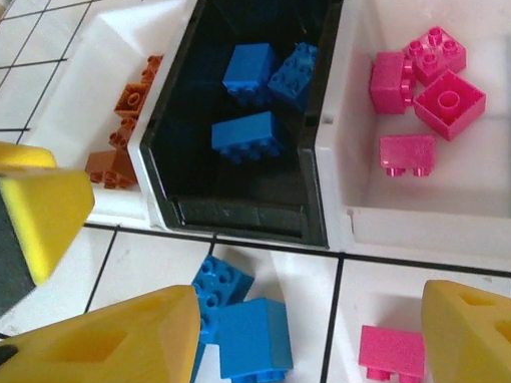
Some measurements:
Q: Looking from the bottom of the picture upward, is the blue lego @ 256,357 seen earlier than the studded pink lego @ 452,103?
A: Yes.
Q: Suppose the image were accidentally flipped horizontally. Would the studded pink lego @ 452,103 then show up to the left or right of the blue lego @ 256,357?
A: Left.
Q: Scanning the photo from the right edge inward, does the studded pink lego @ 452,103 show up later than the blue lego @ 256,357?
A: No.
